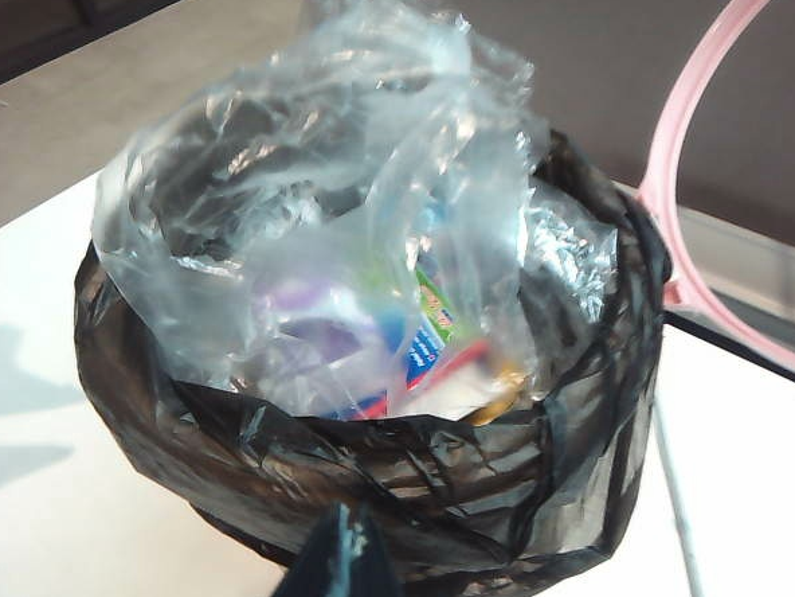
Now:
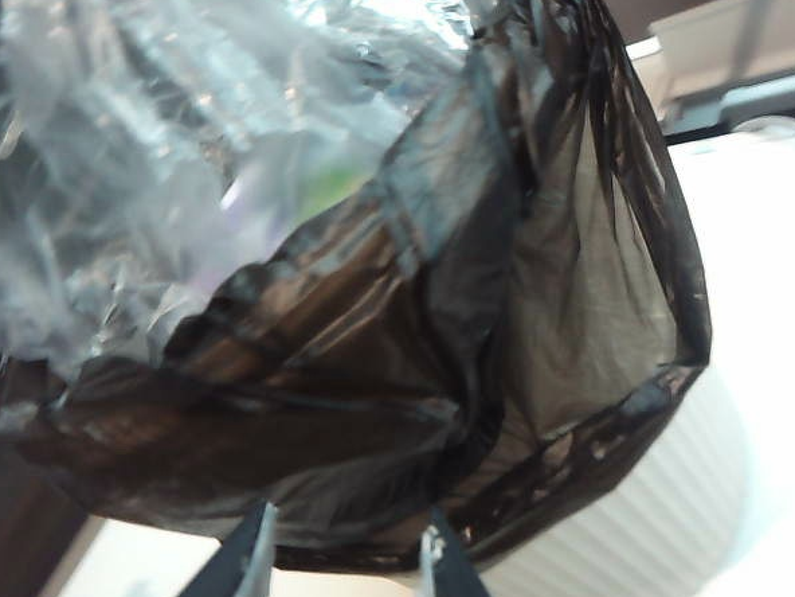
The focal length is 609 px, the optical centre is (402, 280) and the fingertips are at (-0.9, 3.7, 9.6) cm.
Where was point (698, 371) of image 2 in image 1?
[603, 556]
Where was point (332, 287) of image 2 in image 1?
[498, 478]
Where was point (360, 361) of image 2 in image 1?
[487, 524]
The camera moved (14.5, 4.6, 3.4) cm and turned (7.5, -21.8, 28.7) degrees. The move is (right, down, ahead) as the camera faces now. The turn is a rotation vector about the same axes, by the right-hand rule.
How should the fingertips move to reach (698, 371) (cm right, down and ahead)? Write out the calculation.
Match in image 1: (603, 556)
Lens distortion: small
Corrected for the turn = (603, 556) rotated by (-7.5, 21.8, -28.7) degrees = (1127, 503)
Parallax in x = 1127 - 698 = 429 px
Pixels from centre = 1127 - 402 = 725 px
Depth = (focal length * move right - pixels from centre * move ahead) / parallax = (609 * 14.5 - 725 * 3.4) / 429 = (8830.5 - 2465) / 429 = 6365.5 / 429 = 14.8 cm
Right of the camera = (x - centre x) * depth / focal length = (698 - 402) * 14.8 / 609 = 7.2 cm
Down from the camera = (y - centre y) * depth / focal length = (371 - 280) * 14.8 / 609 = 2.2 cm
Offset = (right, down, depth) - fingertips = (7.2, 2.2, 14.8) - (-0.9, 3.7, 9.6) = (8.1, -1.5, 5.2) cm
If I closed now, would that point be between the fingertips? no
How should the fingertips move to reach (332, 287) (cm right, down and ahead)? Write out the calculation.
Match in image 1: (498, 478)
Lens distortion: small
Corrected for the turn = (498, 478) rotated by (-7.5, 21.8, -28.7) degrees = (902, 459)
Parallax in x = 902 - 332 = 570 px
Pixels from centre = 902 - 402 = 500 px
Depth = (focal length * move right - pixels from centre * move ahead) / parallax = (609 * 14.5 - 500 * 3.4) / 570 = (8830.5 - 1700) / 570 = 7130.5 / 570 = 12.5 cm
Right of the camera = (x - centre x) * depth / focal length = (332 - 402) * 12.5 / 609 = -1.4 cm
Down from the camera = (y - centre y) * depth / focal length = (287 - 280) * 12.5 / 609 = 0.1 cm
Offset = (right, down, depth) - fingertips = (-1.4, 0.1, 12.5) - (-0.9, 3.7, 9.6) = (-0.5, -3.6, 2.9) cm
If I closed now, would that point be between the fingertips? no
